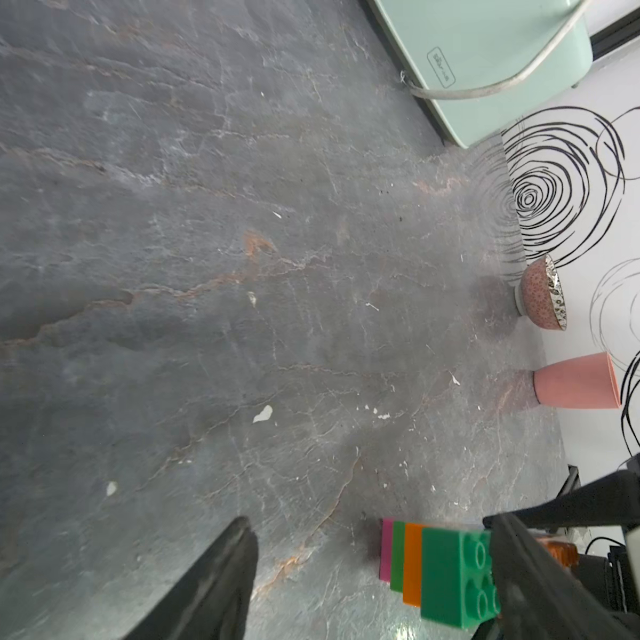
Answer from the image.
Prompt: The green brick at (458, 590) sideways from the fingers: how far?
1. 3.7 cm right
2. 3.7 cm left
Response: 1.

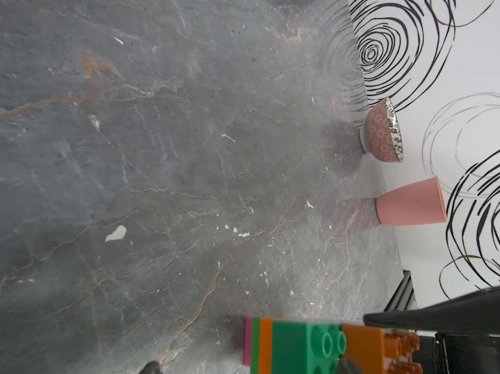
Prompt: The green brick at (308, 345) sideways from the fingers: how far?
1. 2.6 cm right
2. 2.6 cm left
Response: 1.

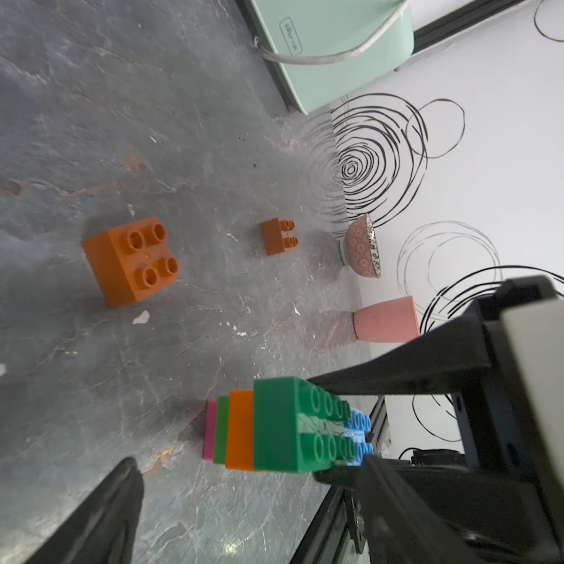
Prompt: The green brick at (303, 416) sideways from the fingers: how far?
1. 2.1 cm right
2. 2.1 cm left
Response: 1.

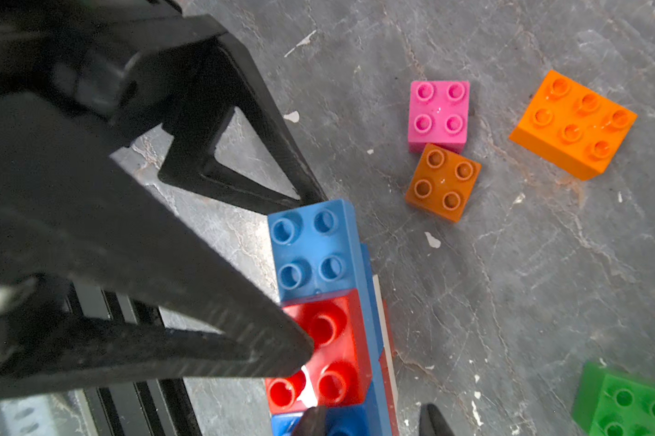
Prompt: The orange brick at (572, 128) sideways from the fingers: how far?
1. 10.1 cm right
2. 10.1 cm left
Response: 1.

